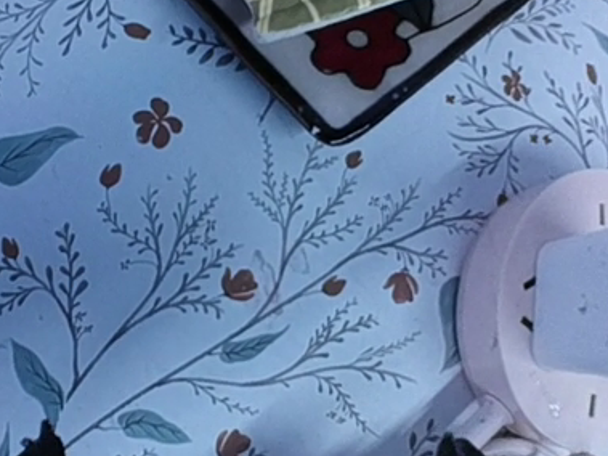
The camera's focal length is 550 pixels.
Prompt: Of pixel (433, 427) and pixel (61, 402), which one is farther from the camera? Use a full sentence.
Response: Between pixel (61, 402) and pixel (433, 427), the greater distance from the camera belongs to pixel (433, 427).

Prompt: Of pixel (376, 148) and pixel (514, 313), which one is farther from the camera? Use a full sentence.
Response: Between pixel (514, 313) and pixel (376, 148), the greater distance from the camera belongs to pixel (376, 148).

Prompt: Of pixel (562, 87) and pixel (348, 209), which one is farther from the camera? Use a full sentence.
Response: Between pixel (348, 209) and pixel (562, 87), the greater distance from the camera belongs to pixel (562, 87).

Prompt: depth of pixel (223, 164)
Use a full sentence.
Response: Looking through the camera, pixel (223, 164) is about 18.0 cm away.

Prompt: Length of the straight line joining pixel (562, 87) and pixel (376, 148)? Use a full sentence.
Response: Pixel (562, 87) and pixel (376, 148) sit about 9.6 cm from each other.

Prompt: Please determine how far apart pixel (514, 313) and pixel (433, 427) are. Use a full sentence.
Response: The straight-line distance between pixel (514, 313) and pixel (433, 427) is 5.1 cm.

